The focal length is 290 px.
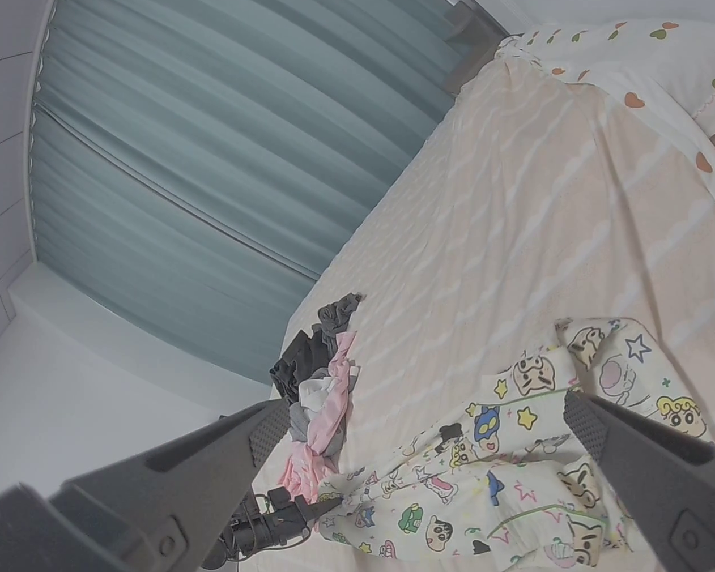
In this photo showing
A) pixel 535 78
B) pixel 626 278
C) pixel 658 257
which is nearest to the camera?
pixel 658 257

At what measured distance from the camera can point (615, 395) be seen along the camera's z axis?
197mm

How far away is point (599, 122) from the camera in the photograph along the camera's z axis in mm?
223

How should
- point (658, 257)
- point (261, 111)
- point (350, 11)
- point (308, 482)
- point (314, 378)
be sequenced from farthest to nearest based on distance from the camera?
1. point (261, 111)
2. point (350, 11)
3. point (314, 378)
4. point (308, 482)
5. point (658, 257)

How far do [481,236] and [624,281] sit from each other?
0.914 ft

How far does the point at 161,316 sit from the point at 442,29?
2.87 meters

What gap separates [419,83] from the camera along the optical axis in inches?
48.46

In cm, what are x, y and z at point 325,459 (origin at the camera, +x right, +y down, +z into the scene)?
(-8.6, 40.0, 64.2)

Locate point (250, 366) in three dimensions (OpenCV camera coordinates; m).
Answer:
(-1.015, 0.753, 2.737)

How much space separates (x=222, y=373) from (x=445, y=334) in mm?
2784

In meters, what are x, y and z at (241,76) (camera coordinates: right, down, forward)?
(-0.621, -0.995, 1.217)

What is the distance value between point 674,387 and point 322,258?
183.4cm

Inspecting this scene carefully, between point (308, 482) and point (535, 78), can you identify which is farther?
point (308, 482)

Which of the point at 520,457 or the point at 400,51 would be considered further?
the point at 400,51

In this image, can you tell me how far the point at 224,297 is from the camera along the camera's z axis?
7.141ft

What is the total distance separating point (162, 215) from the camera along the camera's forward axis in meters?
1.76

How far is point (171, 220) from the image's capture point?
177.5cm

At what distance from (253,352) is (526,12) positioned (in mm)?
2843

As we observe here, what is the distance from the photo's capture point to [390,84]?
1222 millimetres

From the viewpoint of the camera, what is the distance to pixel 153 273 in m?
2.08

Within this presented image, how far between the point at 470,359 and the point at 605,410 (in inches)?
14.53

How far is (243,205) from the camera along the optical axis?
66.26 inches

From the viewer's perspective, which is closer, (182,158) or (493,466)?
(493,466)
